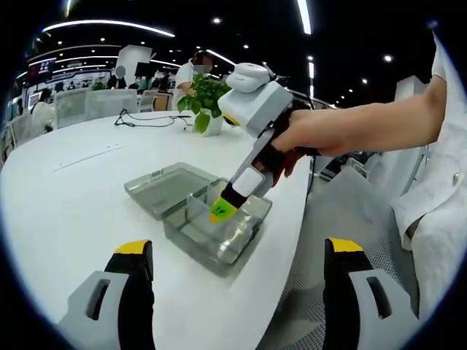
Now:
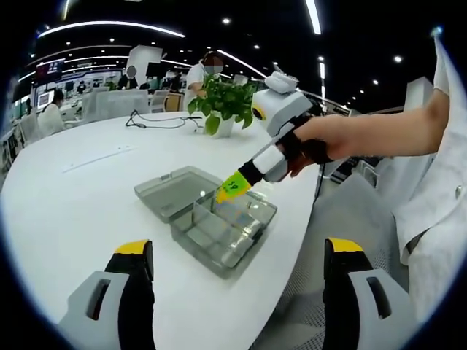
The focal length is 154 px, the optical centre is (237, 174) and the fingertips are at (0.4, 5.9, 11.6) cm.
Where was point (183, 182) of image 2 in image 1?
[175, 178]
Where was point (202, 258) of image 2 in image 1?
[198, 256]
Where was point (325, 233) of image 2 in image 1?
[320, 227]
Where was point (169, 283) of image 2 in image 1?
[165, 283]
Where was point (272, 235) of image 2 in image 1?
[269, 230]
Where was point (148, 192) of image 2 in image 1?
[139, 189]
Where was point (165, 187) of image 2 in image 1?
[156, 183]
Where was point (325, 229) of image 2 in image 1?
[320, 223]
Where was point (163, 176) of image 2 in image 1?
[154, 172]
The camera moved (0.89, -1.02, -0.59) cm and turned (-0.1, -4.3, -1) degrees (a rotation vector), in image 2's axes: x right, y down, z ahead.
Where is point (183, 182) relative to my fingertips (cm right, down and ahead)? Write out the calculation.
In image 1: (175, 178)
Lens distortion: small
With the camera's turn undone = (175, 178) rotated by (0.1, 4.3, 1) degrees = (188, 177)
Disparity in x = 188 − 183 = 5 px, too small to triangulate
Depth by eye ≈ 31.5 cm
Right of the camera ≈ -11.4 cm
Down from the camera ≈ 1.8 cm
From the fingertips = (right, down, depth) − fingertips = (-11.4, 1.8, 31.5) − (0.4, 5.9, 11.6) = (-11.8, -4.1, 19.9) cm
Would the fingertips close on that exact spot? no
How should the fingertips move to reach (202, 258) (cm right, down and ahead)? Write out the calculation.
In image 1: (198, 256)
Lens distortion: too large to triangulate
Depth by eye ≈ 19.7 cm
Right of the camera ≈ -5.1 cm
Down from the camera ≈ 12.4 cm
From the fingertips = (right, down, depth) − fingertips = (-5.1, 12.4, 19.7) − (0.4, 5.9, 11.6) = (-5.5, 6.5, 8.1) cm
Would the fingertips close on that exact spot? no
